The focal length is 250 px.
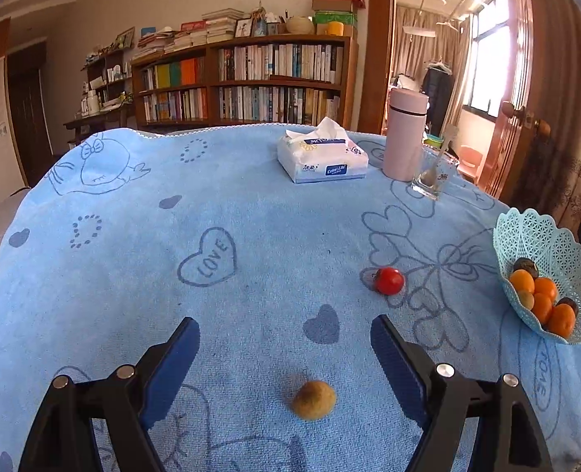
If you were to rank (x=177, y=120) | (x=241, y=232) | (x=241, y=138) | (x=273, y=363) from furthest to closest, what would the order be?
(x=177, y=120) > (x=241, y=138) > (x=241, y=232) > (x=273, y=363)

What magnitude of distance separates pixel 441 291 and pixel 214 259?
0.234m

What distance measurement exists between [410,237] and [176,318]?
0.886 feet

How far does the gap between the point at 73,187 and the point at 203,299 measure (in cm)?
29.4

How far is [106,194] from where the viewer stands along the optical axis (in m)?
0.314

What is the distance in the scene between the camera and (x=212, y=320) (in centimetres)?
19.2

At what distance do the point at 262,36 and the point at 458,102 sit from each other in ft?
12.611

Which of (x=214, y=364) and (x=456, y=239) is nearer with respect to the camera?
(x=214, y=364)

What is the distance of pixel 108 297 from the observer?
192mm

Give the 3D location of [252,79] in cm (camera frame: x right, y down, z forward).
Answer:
(-21.3, -90.5, 125.4)

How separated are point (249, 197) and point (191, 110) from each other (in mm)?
1572

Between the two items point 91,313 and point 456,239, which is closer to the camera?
point 91,313

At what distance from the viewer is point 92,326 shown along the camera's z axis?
0.165m

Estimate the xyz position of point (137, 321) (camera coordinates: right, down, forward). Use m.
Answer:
(-0.130, 0.071, 0.179)

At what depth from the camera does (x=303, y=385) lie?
15.6 centimetres

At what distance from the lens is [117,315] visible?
0.590 ft

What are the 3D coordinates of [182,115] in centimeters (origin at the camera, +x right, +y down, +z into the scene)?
(-75.9, -86.8, 156.0)

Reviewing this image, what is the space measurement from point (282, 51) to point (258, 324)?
139.8cm

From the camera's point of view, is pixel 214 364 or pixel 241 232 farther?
pixel 241 232

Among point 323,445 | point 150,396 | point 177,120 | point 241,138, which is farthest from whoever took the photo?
point 177,120

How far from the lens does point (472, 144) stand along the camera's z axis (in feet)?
9.477

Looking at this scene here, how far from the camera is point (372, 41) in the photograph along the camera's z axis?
1034mm

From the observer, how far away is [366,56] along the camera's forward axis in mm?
1098
